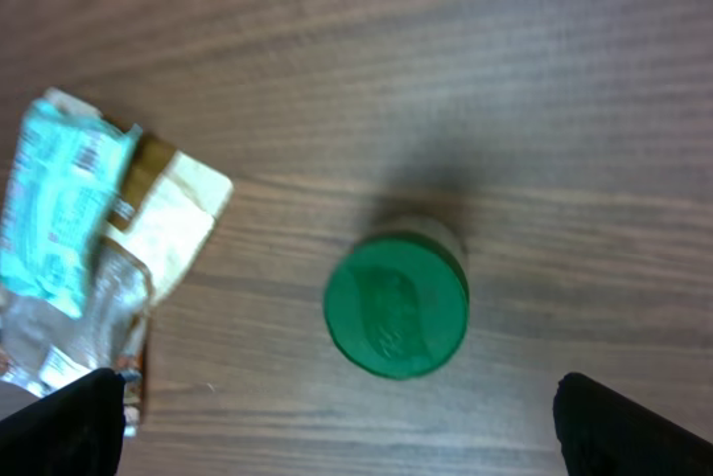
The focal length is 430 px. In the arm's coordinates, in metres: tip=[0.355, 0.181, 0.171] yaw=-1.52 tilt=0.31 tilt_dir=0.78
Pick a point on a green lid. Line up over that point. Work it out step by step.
Green lid: at (396, 292)
Going straight down, the gripper lands at: (396, 274)
Error right in the picture ~ 0.001 m
Error up in the picture ~ -0.008 m
Picture right, in the arm's axes = (cos(yaw), sin(yaw)) = (cos(-1.52), sin(-1.52)) = (0.051, -0.999)
Picture up, in the arm's axes = (-sin(yaw), cos(yaw)) = (0.999, 0.051)
Move = error right * picture right + error up * picture up = 0.001 * (0.051, -0.999) + (-0.008) * (0.999, 0.051) = (-0.008, -0.001) m
New position = tip + move = (0.355, 0.181) + (-0.008, -0.001) = (0.347, 0.180) m
Length of the move = sqrt((-0.008)**2 + (-0.001)**2) = 0.008 m
Lined up before the move (within 0.02 m)? 0.008 < 0.02, so yes
